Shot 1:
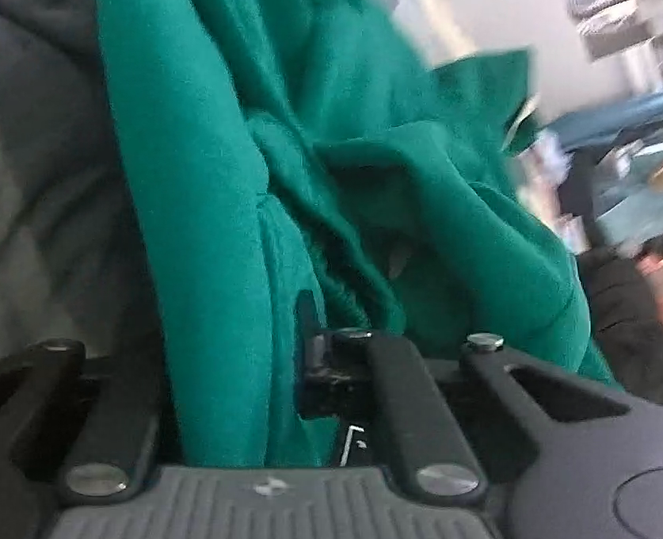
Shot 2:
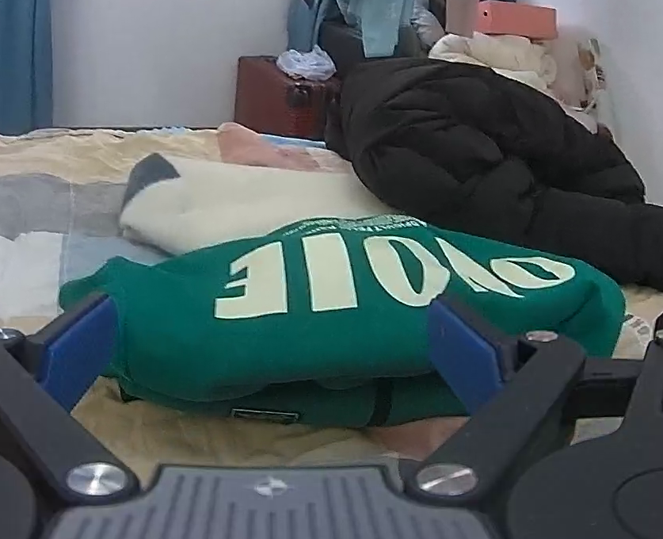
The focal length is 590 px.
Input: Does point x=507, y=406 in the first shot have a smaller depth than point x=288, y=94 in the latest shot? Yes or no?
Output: Yes.
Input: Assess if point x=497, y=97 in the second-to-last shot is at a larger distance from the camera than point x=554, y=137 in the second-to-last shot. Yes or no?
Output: No.
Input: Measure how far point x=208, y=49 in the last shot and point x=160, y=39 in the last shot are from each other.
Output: 0.224 meters.
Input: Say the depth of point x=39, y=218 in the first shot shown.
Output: 0.207 meters.
